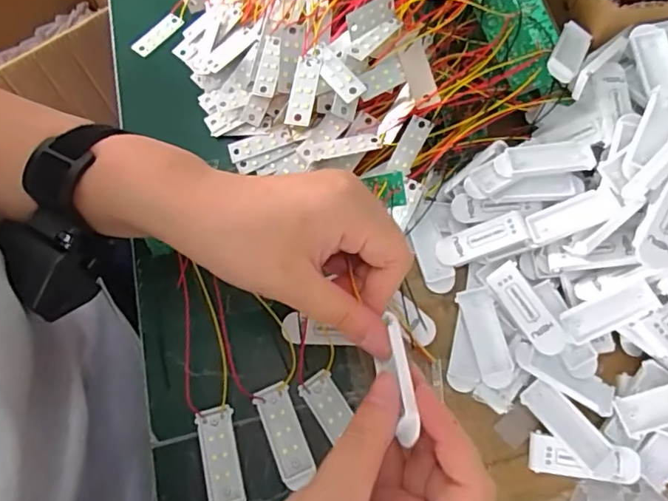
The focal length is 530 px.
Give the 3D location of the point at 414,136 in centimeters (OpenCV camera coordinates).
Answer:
(5.3, -7.6, 34.3)

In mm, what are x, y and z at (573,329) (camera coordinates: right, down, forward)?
(141, 45, 321)

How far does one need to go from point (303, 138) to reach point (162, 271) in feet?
0.444

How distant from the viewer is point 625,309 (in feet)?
1.024

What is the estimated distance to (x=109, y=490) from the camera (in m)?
0.368

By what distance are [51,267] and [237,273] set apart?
0.326 ft

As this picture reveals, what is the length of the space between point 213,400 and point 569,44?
33.3 cm

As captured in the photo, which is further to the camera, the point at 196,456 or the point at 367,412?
the point at 196,456

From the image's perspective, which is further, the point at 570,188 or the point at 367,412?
the point at 570,188

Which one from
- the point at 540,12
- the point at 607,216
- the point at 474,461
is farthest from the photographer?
the point at 540,12

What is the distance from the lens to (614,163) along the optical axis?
0.315 m

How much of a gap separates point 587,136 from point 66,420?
355mm

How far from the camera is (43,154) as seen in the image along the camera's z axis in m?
0.275

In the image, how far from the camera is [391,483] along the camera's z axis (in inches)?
9.99

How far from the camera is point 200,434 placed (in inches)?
12.96

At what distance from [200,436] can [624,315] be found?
0.842ft

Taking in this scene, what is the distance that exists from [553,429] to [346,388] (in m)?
0.121

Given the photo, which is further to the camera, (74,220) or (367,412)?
(74,220)

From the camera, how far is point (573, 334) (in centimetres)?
32.2

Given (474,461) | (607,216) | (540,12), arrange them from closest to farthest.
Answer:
(474,461), (607,216), (540,12)

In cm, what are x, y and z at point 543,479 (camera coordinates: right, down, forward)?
(11.9, 12.8, 32.2)

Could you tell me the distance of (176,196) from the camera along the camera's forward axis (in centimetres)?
25.1

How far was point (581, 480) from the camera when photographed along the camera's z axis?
31.7 cm
